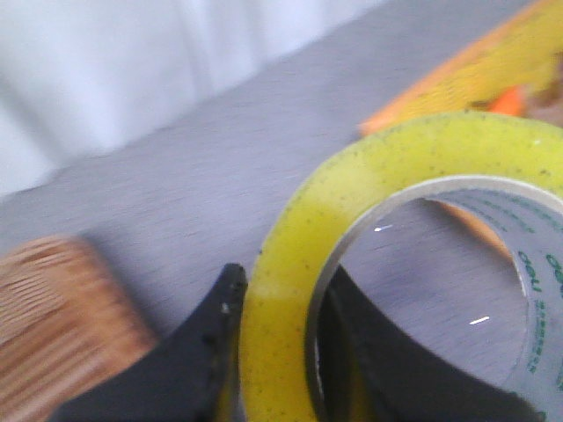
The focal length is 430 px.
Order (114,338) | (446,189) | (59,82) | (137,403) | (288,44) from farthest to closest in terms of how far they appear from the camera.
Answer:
(288,44) > (59,82) > (114,338) > (446,189) > (137,403)

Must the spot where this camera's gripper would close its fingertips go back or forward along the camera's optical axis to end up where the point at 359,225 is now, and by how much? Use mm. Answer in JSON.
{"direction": "back", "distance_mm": 28}

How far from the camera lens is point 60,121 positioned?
1.285 ft

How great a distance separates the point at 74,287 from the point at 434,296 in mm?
286

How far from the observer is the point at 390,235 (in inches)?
15.51

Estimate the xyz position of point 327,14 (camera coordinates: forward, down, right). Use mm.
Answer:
(490, -201, 51)

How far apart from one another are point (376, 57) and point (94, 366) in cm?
41.3

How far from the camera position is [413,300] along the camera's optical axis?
0.366 m

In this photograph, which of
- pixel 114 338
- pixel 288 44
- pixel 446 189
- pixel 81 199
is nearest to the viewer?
pixel 446 189

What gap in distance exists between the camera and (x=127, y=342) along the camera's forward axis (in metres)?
0.284

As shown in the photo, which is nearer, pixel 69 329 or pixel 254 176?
pixel 69 329

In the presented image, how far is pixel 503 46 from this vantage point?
1.358 feet

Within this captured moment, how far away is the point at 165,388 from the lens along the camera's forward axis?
59 millimetres

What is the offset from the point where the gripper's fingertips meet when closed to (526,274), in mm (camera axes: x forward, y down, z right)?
(19, -8, 76)

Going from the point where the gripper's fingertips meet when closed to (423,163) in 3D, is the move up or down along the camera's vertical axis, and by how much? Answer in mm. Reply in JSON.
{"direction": "up", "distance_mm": 39}

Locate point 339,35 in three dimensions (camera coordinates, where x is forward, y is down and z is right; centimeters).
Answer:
(51.4, -18.6, 6.8)

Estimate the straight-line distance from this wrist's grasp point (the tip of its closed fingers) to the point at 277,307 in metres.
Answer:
0.031

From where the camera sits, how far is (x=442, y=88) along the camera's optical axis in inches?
15.44

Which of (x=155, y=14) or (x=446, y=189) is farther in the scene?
(x=155, y=14)

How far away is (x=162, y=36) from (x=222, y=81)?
0.111 metres

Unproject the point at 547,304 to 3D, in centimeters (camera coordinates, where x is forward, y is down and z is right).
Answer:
(12.7, 3.2, 7.7)

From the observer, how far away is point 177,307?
0.363m

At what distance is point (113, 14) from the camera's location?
307 millimetres

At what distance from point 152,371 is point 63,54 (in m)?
0.330

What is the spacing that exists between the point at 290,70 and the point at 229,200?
0.174m

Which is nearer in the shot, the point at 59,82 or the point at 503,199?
the point at 503,199
